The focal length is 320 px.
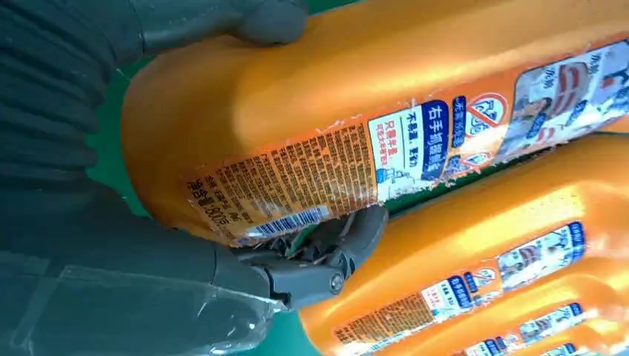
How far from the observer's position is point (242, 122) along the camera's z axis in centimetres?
9.6

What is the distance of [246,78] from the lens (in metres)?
0.096

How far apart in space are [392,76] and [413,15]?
0.063 ft

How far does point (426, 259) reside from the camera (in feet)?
0.554

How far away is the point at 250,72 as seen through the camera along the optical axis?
9.7cm

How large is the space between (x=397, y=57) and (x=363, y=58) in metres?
0.010

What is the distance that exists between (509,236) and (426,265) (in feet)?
0.151

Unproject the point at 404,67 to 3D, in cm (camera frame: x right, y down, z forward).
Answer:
(2.8, -3.4, 9.7)

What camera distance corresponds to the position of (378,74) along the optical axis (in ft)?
0.319

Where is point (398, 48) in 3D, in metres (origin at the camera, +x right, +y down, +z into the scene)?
(0.026, -0.040, 0.097)

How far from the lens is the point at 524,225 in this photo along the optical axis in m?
0.167

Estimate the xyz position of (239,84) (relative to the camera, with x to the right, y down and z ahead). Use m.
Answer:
(-0.022, -0.028, 0.096)

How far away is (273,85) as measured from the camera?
9.6 centimetres

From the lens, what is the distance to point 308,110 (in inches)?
3.83

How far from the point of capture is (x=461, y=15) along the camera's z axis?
3.78 inches
